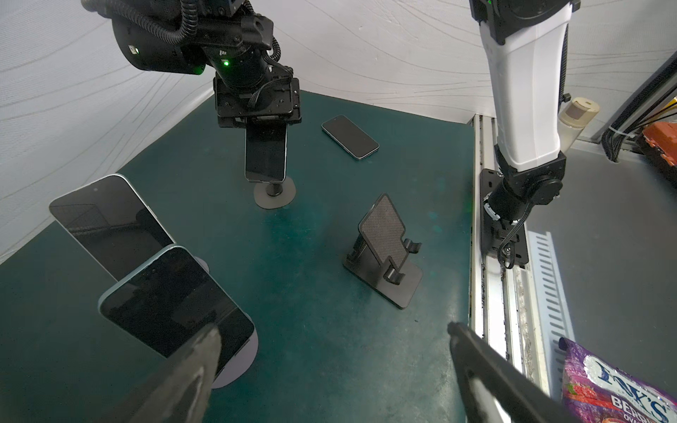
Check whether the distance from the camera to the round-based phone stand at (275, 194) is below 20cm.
Nope

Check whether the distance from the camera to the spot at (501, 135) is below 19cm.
Nope

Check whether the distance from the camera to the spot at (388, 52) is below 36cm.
Nope

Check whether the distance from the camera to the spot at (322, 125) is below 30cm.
Nope

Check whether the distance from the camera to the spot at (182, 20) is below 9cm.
Nope

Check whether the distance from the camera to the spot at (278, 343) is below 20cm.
Nope

